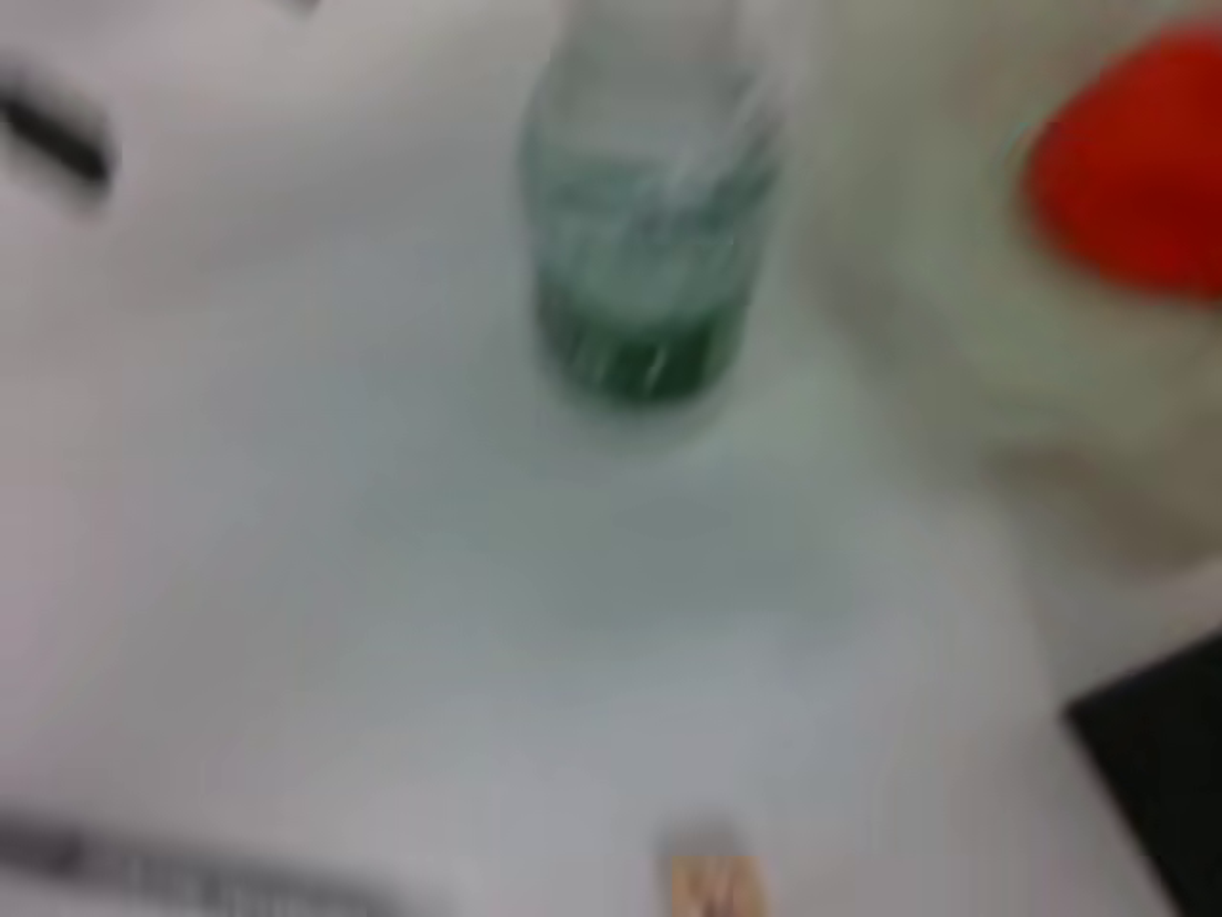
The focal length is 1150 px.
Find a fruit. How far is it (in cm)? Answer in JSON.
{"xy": [1137, 163], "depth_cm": 33.8}
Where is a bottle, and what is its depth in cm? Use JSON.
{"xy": [650, 251], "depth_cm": 25.3}
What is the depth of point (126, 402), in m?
0.359
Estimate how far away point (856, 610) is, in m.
0.339
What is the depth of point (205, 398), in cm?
36.1
